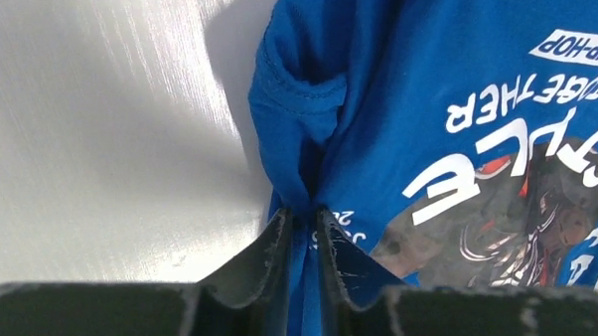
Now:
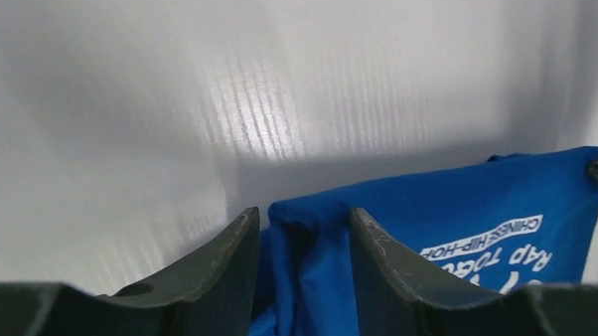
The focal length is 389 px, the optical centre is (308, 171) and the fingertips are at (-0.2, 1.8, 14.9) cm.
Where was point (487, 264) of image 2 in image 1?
[588, 97]
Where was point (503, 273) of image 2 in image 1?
[597, 118]
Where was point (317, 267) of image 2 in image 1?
[434, 14]
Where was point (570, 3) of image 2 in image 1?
out of view
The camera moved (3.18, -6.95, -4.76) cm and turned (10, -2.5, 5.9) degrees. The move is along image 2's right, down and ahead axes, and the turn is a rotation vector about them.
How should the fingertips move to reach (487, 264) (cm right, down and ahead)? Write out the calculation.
Match in image 1: (588, 97)
Lens distortion: small
With the camera's turn undone = (588, 97) rotated by (-10, 2.5, -5.9) degrees = (601, 135)
Disparity in y = 135 − 264 = -129 px
Pixels from centre = 135 − 171 = -36 px
Depth = (focal length × move down − pixels from centre × move ahead) ÷ disparity = (389 × (-6.95) − (-36) × (-4.76)) ÷ (-129) = (-2703.55 − 171.36) ÷ (-129) = -2874.91 ÷ (-129) = 22.3 cm
Right of the camera = (x − centre x) × depth ÷ focal length = (487 − 308) × 22.3 ÷ 389 = 10.3 cm
Down from the camera = (y − centre y) × depth ÷ focal length = (264 − 171) × 22.3 ÷ 389 = 5.3 cm
From the fingertips = (right, down, depth) − fingertips = (10.3, 5.3, 22.3) − (-0.2, 1.8, 14.9) = (10.5, 3.5, 7.4) cm
If I closed now, would that point be between the fingertips? no
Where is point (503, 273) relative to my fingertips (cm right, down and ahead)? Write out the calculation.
Match in image 1: (597, 118)
Lens distortion: small
With the camera's turn undone = (597, 118) rotated by (-10, 2.5, -5.9) degrees = (616, 155)
Disparity in y = 155 − 273 = -118 px
Pixels from centre = 155 − 171 = -16 px
Depth = (focal length × move down − pixels from centre × move ahead) ÷ disparity = (389 × (-6.95) − (-16) × (-4.76)) ÷ (-118) = (-2703.55 − 76.16) ÷ (-118) = -2779.71 ÷ (-118) = 23.6 cm
Right of the camera = (x − centre x) × depth ÷ focal length = (503 − 308) × 23.6 ÷ 389 = 11.8 cm
Down from the camera = (y − centre y) × depth ÷ focal length = (273 − 171) × 23.6 ÷ 389 = 6.2 cm
From the fingertips = (right, down, depth) − fingertips = (11.8, 6.2, 23.6) − (-0.2, 1.8, 14.9) = (12.0, 4.4, 8.7) cm
If I closed now, would that point be between the fingertips? no
